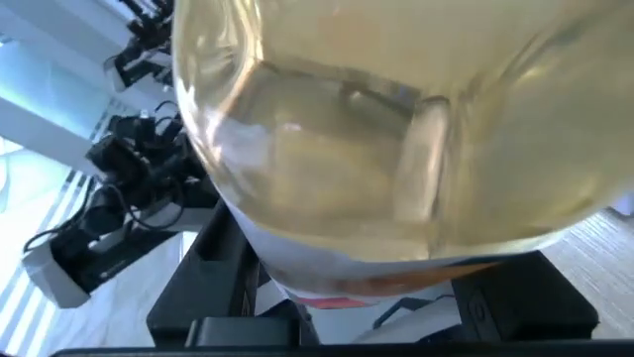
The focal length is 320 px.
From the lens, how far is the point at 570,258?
1.018 ft

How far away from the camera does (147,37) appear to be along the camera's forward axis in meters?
1.433

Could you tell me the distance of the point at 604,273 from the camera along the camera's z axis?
11.41 inches

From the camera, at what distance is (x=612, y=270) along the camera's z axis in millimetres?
287

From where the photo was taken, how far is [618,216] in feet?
0.994

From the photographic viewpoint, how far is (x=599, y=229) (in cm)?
30.7

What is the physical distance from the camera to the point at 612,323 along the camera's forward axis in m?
0.270
